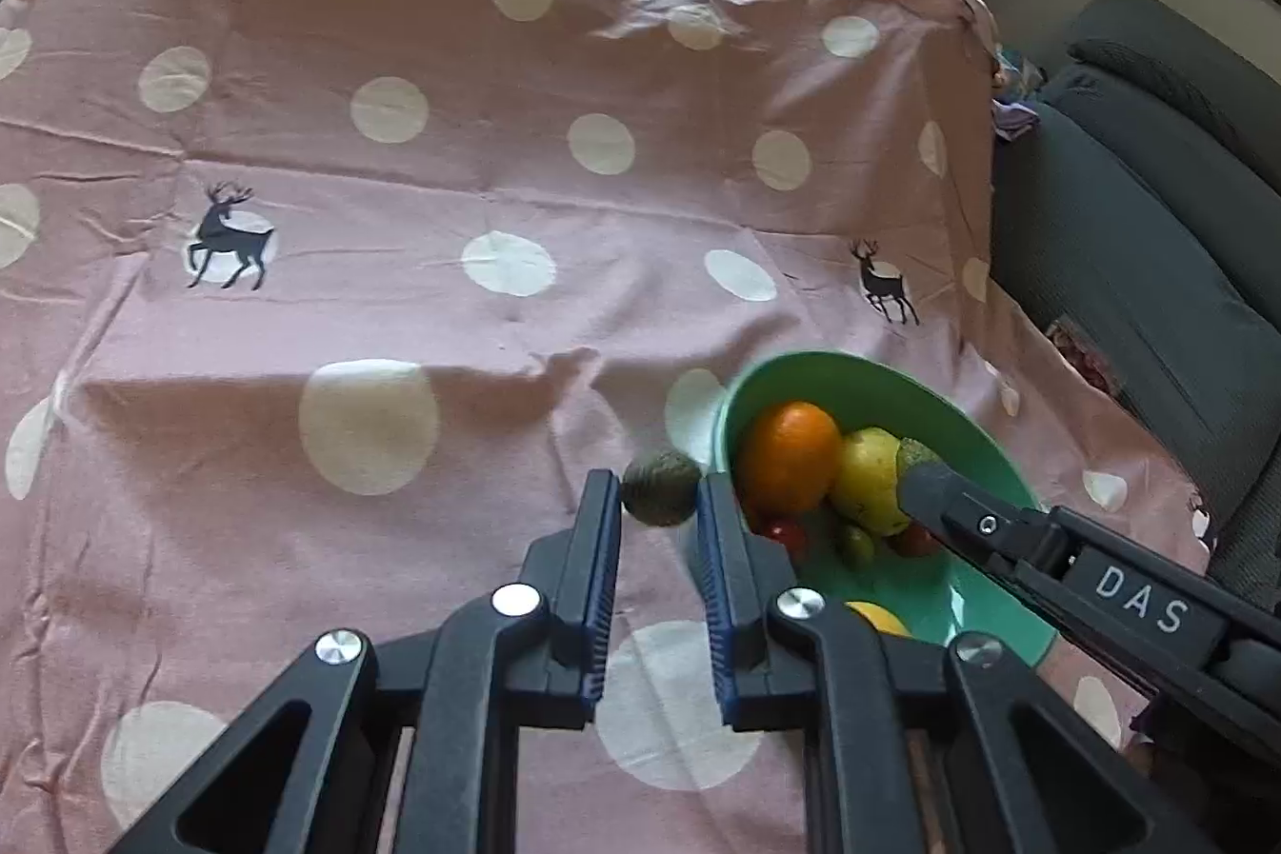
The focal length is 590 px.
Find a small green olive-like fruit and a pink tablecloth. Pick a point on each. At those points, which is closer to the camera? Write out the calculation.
Small green olive-like fruit: pixel (662, 490), depth ≈ 12.9 cm
Pink tablecloth: pixel (379, 197), depth ≈ 38.3 cm
Depths: 12.9 < 38.3
Closer: small green olive-like fruit
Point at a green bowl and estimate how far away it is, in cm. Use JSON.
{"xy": [935, 596], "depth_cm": 29.0}
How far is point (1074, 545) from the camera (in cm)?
8.1
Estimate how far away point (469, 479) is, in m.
0.25
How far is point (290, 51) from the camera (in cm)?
36.9
